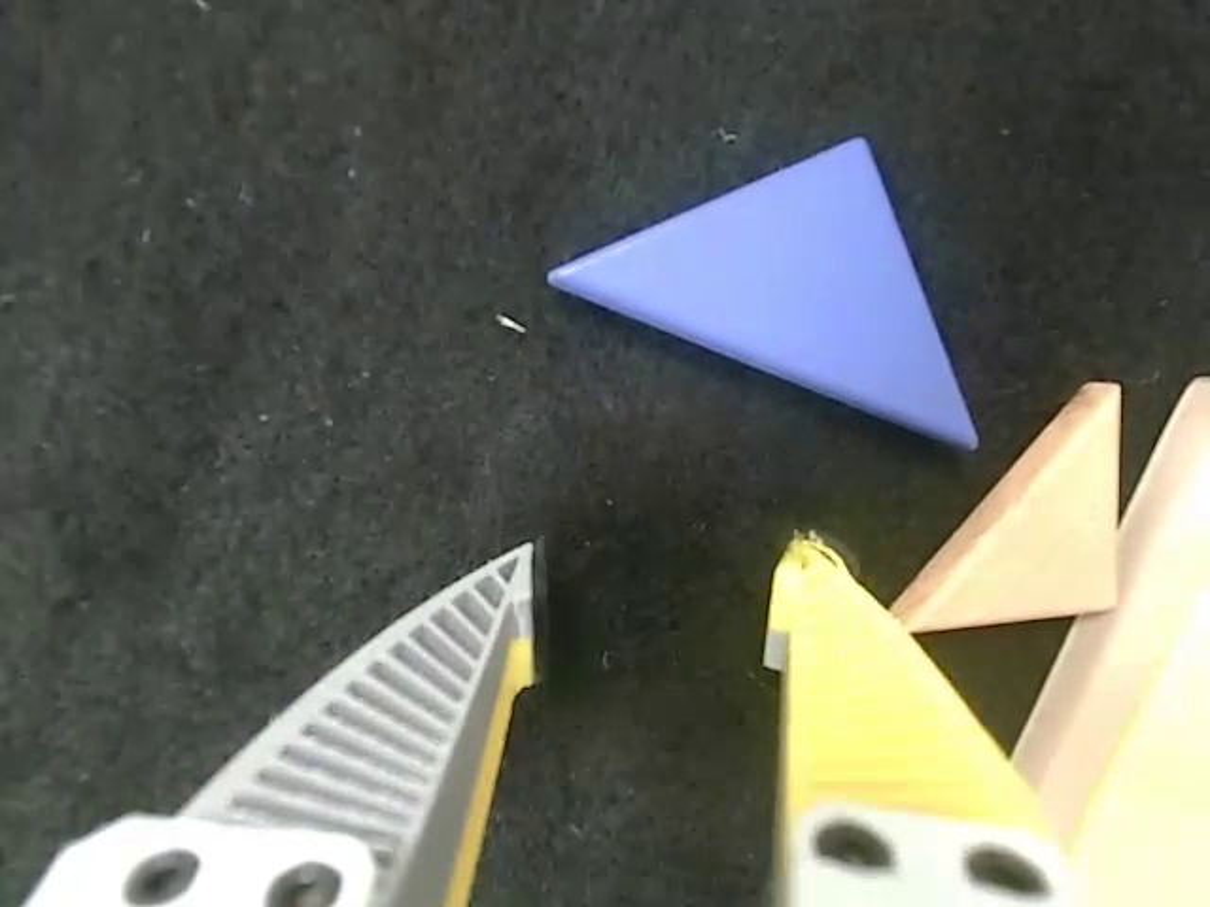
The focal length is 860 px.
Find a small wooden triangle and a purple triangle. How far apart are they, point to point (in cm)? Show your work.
Small wooden triangle: at (1031, 539), depth ≈ 12.7 cm
Purple triangle: at (795, 291), depth ≈ 11.7 cm
Difference across the image ≈ 5.1 cm
Depth difference = 12.7 - 11.7 = 1.0 cm
Total distance = √(difference across the image² + depth difference²) = √(5.1² + 1.0²) = 5.2 cm
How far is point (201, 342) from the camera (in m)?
0.122
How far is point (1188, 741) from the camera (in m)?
0.135
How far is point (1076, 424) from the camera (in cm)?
12.7
